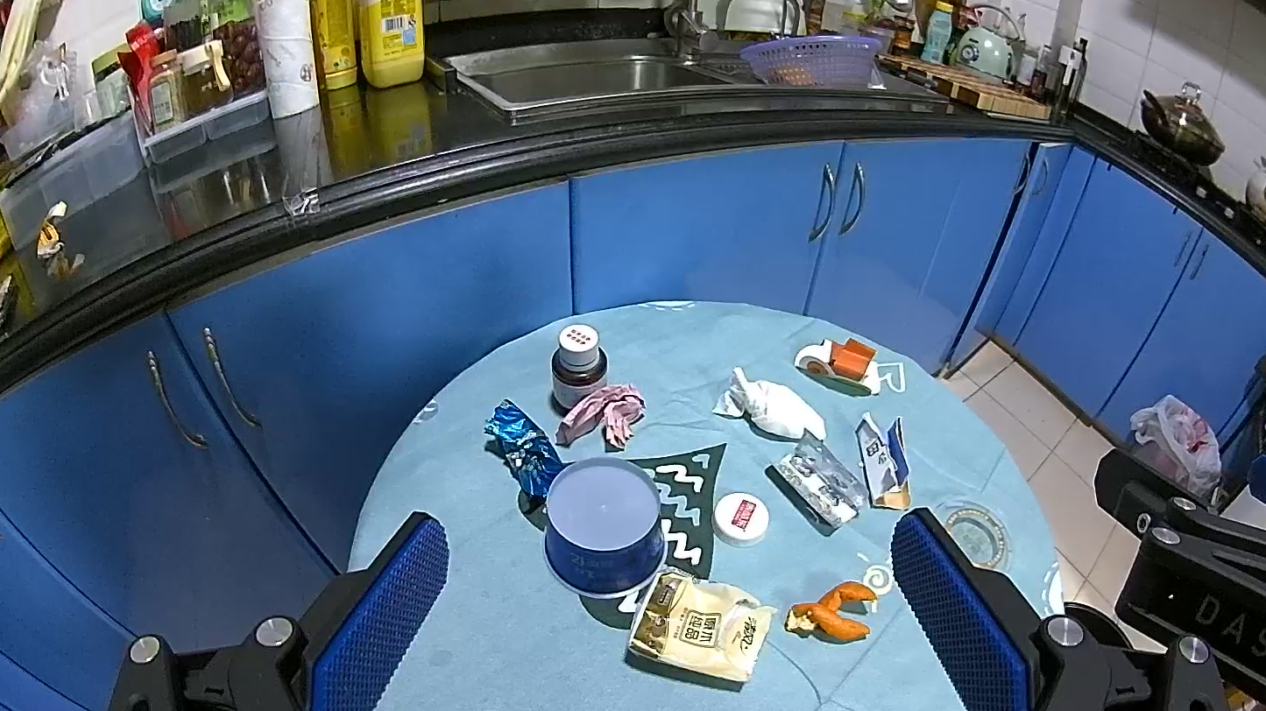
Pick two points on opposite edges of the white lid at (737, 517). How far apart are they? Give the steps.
Actual size: about 3.9 cm
Opposite edges: (714, 517), (769, 517)
Size in pixels = 769 - 714 = 55 px
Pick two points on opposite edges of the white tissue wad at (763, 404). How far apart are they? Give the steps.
Actual size: about 8.7 cm
Opposite edges: (727, 389), (824, 430)
Size in pixels = sqrt((824 - 727)^2 + (430 - 389)^2) = 105 px
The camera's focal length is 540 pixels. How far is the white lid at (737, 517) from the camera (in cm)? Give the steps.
Depth = focal length * actual size / size in pixels = 540 * 3.9 / 55 = 38.3 cm
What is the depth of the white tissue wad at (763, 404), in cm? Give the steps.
Depth = focal length * actual size / size in pixels = 540 * 8.7 / 105 = 44.7 cm
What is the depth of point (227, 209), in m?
0.325
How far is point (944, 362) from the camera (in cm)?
141.5
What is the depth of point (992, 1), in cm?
122.9
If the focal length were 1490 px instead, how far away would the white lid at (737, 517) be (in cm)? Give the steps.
Depth = focal length * actual size / size in pixels = 1490 * 3.9 / 55 = 105.7 cm
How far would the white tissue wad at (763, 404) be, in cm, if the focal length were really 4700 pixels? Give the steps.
Depth = focal length * actual size / size in pixels = 4700 * 8.7 / 105 = 389.4 cm
